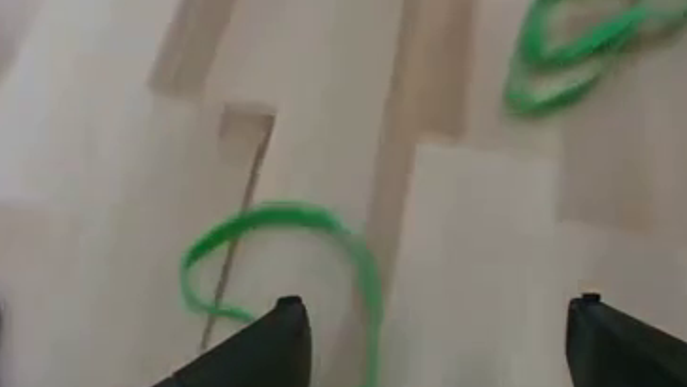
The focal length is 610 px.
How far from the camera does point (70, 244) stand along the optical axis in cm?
17.4

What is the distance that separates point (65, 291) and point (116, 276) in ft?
0.044

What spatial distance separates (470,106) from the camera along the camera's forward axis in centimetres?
19.3

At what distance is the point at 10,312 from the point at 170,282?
4.2cm

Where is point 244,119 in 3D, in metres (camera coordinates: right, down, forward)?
(-0.030, -0.022, 0.192)

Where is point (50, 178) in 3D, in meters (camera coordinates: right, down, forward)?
(-0.085, -0.004, 0.184)

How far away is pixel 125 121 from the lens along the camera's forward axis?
192mm

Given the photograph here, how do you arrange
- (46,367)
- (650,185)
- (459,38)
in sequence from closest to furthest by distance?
1. (46,367)
2. (650,185)
3. (459,38)

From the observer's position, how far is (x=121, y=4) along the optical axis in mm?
214

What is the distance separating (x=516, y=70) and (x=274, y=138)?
0.082 m

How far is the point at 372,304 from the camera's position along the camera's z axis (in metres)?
0.164

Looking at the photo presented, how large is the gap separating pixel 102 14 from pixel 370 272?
128 millimetres

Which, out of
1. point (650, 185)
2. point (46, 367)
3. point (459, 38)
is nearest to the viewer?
point (46, 367)

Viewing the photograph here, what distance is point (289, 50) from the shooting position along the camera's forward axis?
0.204 m

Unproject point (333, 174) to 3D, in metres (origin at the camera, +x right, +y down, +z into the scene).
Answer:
(-0.003, -0.005, 0.182)

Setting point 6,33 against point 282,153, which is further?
point 6,33

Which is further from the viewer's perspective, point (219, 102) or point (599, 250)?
point (219, 102)

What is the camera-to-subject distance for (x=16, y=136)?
0.191m

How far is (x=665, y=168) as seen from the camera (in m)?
0.181

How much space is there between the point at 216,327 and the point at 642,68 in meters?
0.158

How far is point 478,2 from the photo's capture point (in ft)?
0.699
